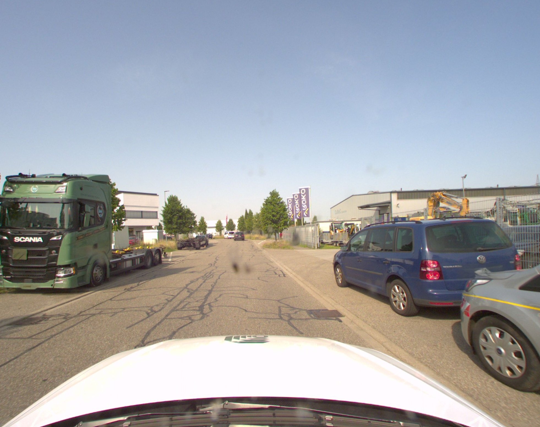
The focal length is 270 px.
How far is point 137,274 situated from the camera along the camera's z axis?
1096cm

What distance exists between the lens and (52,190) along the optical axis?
725cm

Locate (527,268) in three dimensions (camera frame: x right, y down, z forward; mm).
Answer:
(2226, 485, 2547)

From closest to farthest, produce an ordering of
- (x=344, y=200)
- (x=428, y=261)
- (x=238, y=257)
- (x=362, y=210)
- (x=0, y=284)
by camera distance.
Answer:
(x=428, y=261) → (x=0, y=284) → (x=238, y=257) → (x=362, y=210) → (x=344, y=200)

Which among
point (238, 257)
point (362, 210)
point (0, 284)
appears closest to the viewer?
point (0, 284)

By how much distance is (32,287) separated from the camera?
689cm

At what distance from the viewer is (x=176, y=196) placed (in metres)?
31.6

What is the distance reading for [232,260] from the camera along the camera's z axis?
1582 centimetres

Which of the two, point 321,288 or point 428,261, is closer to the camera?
point 428,261

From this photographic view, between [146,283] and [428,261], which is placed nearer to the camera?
[428,261]

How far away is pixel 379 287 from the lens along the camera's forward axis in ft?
17.9

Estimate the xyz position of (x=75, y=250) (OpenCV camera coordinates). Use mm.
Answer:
(-5740, 1062, 7260)

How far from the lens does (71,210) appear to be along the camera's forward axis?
735 cm

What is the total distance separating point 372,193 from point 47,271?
58.3 metres

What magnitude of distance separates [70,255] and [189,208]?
1239 inches

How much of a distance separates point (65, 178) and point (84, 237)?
1.76 metres

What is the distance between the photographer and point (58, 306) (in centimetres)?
588

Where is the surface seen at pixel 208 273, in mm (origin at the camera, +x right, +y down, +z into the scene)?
(-2539, 2416, 10512)

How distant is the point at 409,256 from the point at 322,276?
15.4 feet

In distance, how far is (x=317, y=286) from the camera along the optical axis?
25.2 ft

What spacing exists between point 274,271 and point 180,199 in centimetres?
2351

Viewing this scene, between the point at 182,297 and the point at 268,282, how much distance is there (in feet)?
10.1

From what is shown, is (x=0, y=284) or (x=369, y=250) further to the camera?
(x=0, y=284)
